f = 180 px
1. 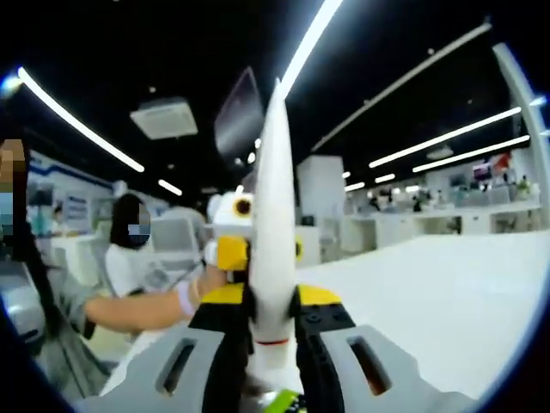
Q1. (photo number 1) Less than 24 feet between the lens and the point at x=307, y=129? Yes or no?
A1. Yes

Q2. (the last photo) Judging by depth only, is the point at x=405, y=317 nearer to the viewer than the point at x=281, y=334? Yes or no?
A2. No

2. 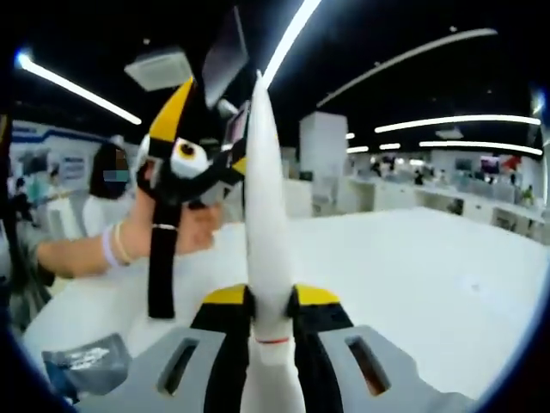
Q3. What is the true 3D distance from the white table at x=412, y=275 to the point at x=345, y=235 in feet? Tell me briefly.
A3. It's about 0.7 feet.

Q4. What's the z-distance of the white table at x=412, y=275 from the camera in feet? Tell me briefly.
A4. 0.7 feet, roughly.

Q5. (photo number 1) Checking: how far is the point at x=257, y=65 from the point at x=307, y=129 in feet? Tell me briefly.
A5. roughly 7.2 feet

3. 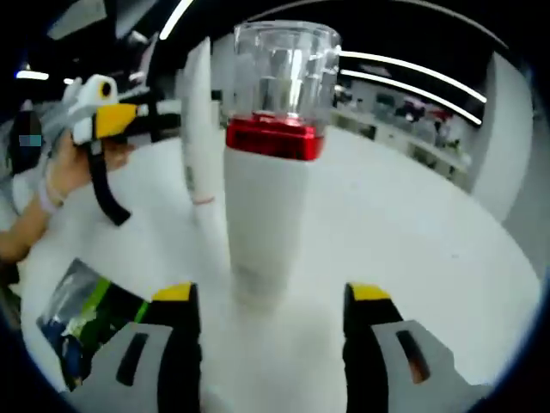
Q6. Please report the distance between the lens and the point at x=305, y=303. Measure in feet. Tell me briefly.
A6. I'd estimate 0.4 feet.

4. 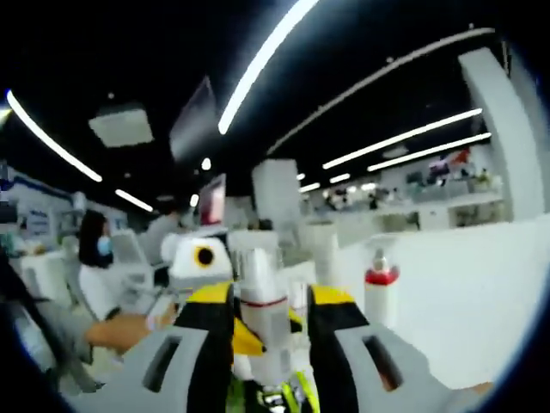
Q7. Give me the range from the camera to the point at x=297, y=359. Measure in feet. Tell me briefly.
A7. Roughly 0.6 feet.

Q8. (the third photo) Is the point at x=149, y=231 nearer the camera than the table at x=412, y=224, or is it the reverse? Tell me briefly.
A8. Going with the point at x=149, y=231.

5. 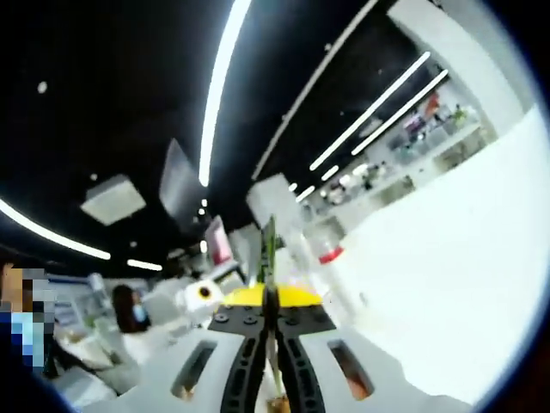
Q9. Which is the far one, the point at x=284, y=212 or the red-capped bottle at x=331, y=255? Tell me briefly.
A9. The point at x=284, y=212, by depth.

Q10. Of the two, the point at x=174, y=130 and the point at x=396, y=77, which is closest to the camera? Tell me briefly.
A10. The point at x=174, y=130 is nearer the lens.

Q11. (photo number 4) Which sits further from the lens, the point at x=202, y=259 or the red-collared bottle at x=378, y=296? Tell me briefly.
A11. The point at x=202, y=259 lies farther out.

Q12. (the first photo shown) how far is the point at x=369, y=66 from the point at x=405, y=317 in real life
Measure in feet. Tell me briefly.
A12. It comes to 9.6 feet.

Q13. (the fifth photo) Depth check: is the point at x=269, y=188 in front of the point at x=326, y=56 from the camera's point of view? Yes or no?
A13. No

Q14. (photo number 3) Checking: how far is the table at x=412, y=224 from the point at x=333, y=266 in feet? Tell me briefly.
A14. Looks like 0.6 feet.

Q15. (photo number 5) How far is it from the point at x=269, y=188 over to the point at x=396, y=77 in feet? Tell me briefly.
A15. I get 15.3 feet.

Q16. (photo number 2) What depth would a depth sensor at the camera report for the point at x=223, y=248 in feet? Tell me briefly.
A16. Close to 1.1 feet.

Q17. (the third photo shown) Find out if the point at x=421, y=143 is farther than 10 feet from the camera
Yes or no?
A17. No

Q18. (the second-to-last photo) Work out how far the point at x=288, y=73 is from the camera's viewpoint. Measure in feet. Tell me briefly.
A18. The point at x=288, y=73 sits about 7.0 feet away.

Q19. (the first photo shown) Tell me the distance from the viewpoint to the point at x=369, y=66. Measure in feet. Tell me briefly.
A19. Roughly 5.8 feet from the viewpoint.

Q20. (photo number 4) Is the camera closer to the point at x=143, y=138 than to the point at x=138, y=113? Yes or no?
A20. No

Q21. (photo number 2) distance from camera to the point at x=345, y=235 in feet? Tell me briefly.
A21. Looks like 1.3 feet.

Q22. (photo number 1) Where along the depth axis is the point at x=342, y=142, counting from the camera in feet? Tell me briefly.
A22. The point at x=342, y=142 sits about 14.1 feet away.

